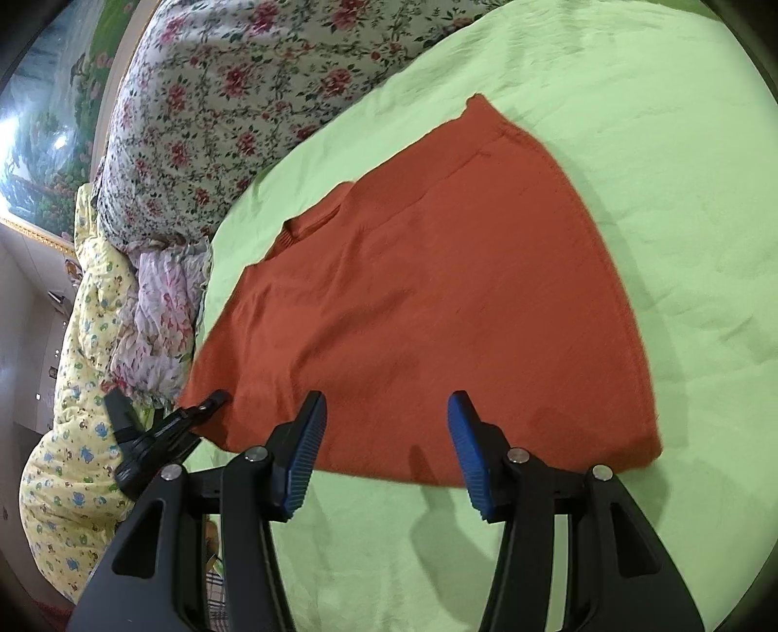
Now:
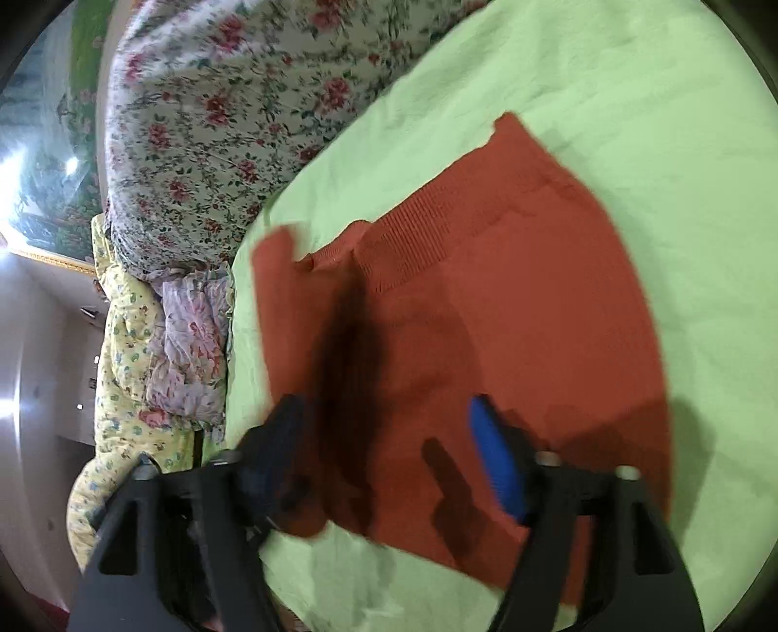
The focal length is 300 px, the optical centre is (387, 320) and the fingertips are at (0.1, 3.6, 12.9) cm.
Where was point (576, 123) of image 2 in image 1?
[530, 103]
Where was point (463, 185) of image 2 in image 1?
[439, 142]
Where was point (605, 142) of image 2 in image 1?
[551, 113]
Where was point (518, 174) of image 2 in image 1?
[482, 131]
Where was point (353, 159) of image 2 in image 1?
[346, 135]
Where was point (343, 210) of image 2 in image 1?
[331, 176]
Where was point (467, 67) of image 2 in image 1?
[450, 68]
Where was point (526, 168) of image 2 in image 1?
[488, 127]
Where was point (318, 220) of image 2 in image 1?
[306, 187]
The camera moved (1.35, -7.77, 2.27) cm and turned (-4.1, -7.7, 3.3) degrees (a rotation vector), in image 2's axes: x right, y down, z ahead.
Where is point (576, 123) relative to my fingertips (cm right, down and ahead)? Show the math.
In image 1: (530, 103)
Lens distortion: too large to triangulate
Depth ~ 12.5 cm
Right of the camera ~ 11.5 cm
Down from the camera ~ -12.0 cm
From the fingertips = (right, down, depth) - fingertips = (11.5, -12.0, 12.5) - (0.1, 3.6, 12.9) = (11.4, -15.6, -0.4) cm
Between the fingers? no
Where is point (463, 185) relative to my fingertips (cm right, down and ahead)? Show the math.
In image 1: (439, 142)
Lens distortion: too large to triangulate
Depth ~ 17.0 cm
Right of the camera ~ 4.7 cm
Down from the camera ~ -8.4 cm
From the fingertips = (right, down, depth) - fingertips = (4.7, -8.4, 17.0) - (0.1, 3.6, 12.9) = (4.6, -12.0, 4.1) cm
Between the fingers? no
